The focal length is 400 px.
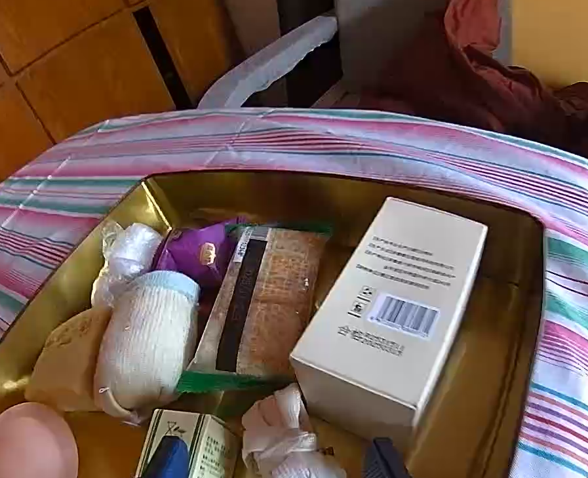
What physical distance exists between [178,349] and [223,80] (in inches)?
21.94

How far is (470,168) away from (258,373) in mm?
222

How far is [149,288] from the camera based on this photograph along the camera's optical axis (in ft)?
0.657

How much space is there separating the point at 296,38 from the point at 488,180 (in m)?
0.607

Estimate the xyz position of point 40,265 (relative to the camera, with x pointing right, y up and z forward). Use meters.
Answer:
(-0.257, -0.014, 0.356)

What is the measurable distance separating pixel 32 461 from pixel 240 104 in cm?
56.3

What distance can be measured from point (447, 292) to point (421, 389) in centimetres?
4.2

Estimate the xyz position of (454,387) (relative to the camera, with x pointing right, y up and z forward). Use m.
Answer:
(0.076, -0.066, 0.169)

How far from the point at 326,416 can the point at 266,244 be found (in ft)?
0.322

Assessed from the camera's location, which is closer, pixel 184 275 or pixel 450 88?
pixel 184 275

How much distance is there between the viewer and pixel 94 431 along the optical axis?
194 millimetres

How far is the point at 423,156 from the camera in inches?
12.01

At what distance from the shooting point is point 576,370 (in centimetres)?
15.5

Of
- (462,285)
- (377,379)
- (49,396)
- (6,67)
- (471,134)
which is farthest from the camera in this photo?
(6,67)

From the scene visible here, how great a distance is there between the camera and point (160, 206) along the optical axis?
1.007 feet

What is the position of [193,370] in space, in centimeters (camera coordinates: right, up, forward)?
(-4.7, -6.0, 17.7)

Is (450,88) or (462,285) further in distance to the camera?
(450,88)

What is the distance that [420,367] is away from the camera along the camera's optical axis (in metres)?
0.125

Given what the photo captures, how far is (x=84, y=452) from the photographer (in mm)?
185

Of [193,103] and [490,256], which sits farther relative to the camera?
[193,103]

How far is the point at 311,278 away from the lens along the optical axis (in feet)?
0.678

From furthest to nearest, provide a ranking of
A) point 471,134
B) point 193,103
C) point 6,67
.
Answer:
point 193,103
point 6,67
point 471,134

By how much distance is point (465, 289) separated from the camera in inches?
5.73
